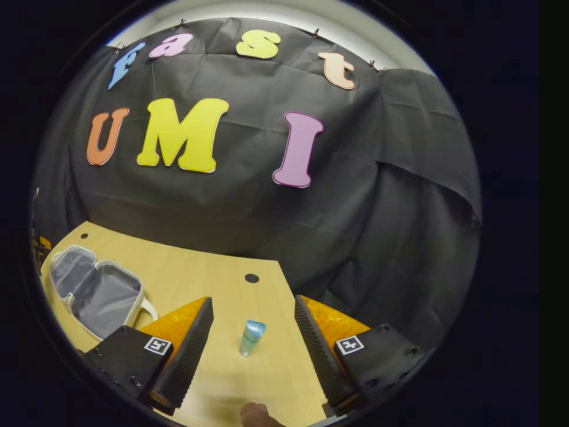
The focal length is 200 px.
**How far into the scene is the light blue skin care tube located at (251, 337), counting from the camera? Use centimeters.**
~29.8 centimeters.

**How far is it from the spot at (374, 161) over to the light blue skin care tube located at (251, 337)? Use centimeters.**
~96.3 centimeters.

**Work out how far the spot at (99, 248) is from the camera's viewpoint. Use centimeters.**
~49.6 centimeters.

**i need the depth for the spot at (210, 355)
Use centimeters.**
~31.8 centimeters.

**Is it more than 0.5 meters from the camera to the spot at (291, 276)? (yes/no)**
Yes.

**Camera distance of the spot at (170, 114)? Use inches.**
~22.0 inches.

